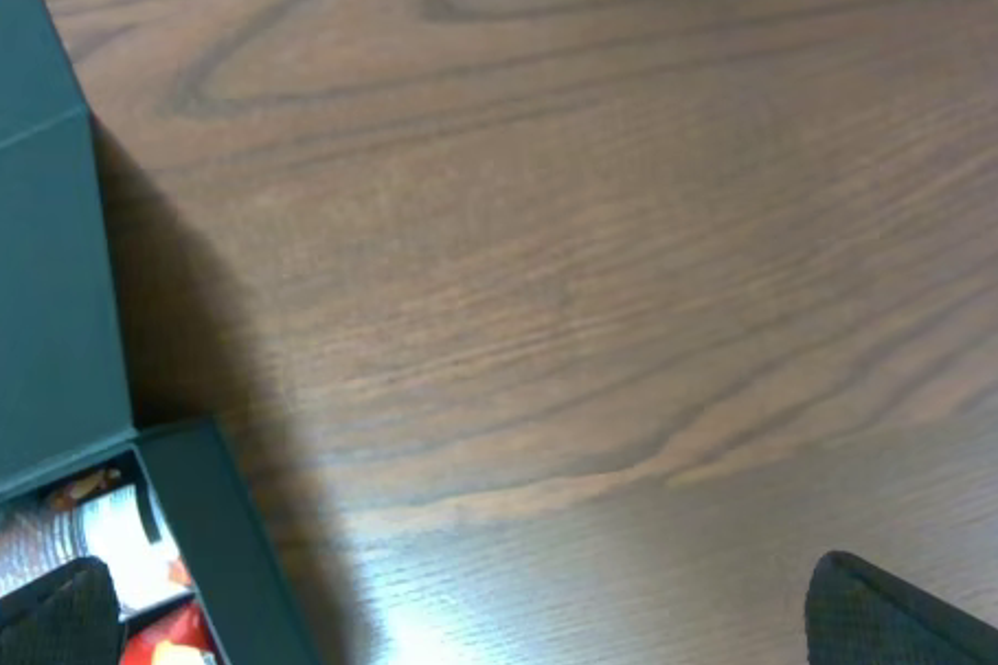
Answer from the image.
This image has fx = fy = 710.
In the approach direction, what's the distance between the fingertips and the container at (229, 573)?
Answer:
About 16.5 centimeters
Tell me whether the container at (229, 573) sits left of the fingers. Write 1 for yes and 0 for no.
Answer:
1
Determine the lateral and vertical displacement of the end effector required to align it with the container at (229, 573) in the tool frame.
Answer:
9.7 centimeters left and 14.3 centimeters down
